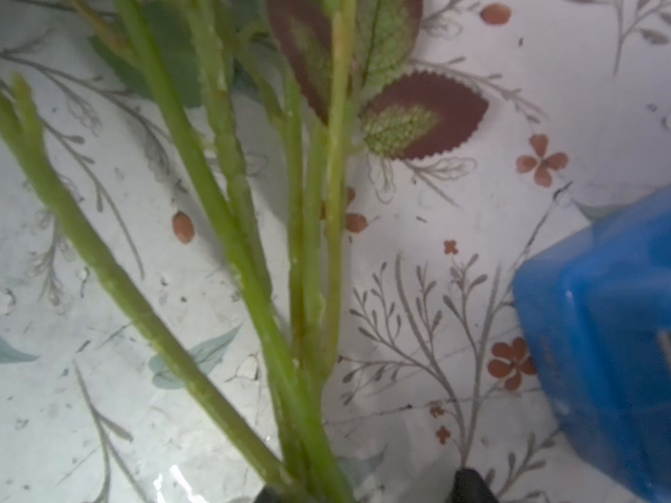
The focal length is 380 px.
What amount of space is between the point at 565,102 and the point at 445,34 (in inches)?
1.43

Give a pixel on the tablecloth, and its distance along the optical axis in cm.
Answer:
(12, 445), 11.0 cm

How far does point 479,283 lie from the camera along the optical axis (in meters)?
0.097

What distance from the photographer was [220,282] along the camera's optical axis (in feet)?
0.348

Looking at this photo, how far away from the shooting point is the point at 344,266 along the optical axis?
102 mm

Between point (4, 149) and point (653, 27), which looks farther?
point (4, 149)

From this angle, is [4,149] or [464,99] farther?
[4,149]

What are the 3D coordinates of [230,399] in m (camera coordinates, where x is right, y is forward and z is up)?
(-0.027, 0.103, -0.037)

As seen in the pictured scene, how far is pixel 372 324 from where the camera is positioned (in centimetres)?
9.9

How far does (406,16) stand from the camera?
0.093 metres

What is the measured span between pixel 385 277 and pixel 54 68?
10.7cm

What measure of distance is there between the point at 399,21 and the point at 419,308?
0.066m

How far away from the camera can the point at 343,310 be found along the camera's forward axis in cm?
10.1

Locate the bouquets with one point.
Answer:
(212, 209)

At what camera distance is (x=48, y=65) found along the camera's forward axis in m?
0.118

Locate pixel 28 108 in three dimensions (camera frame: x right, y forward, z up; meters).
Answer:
(-0.084, 0.118, 0.036)

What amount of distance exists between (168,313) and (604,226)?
0.381 ft

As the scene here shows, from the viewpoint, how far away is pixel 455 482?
3.57 inches
